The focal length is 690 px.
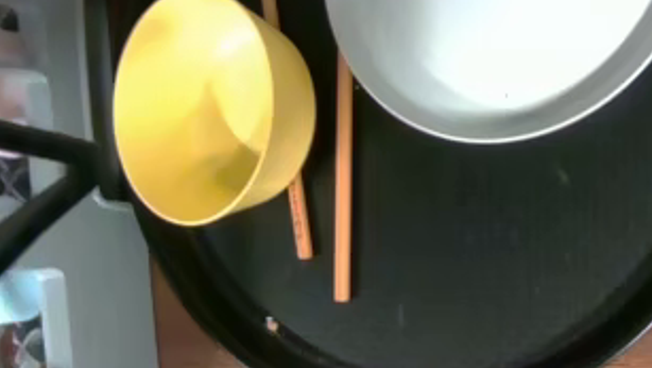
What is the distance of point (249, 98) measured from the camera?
407 mm

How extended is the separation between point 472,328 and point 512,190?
0.235 feet

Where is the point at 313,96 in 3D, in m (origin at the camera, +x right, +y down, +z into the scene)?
(-0.005, -0.045, 0.371)

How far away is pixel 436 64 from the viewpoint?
1.140 feet

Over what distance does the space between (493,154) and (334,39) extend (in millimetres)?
113

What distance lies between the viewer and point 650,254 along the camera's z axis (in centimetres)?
28.7

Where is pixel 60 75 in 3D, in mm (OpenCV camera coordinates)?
(-148, -61, 429)

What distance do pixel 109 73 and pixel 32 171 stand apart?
7.9 centimetres

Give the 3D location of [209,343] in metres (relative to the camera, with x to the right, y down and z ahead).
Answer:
(-0.069, 0.097, 0.433)

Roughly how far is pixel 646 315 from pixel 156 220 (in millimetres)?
288

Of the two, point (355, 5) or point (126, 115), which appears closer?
point (355, 5)

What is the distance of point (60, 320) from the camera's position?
0.41 meters

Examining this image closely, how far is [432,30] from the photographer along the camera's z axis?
35.0 cm

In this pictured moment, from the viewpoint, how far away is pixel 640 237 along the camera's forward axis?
291mm

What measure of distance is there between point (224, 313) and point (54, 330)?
0.300 feet

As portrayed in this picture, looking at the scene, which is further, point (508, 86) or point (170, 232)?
point (170, 232)

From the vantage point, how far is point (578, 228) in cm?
30.7

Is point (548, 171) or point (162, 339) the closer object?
point (548, 171)

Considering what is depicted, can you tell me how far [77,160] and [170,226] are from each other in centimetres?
17.6

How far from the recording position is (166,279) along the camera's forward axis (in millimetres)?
422

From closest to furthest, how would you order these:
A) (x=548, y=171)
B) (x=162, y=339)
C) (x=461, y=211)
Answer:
1. (x=548, y=171)
2. (x=461, y=211)
3. (x=162, y=339)

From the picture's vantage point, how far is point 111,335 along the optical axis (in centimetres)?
43.0

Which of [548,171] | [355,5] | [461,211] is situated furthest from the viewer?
[355,5]
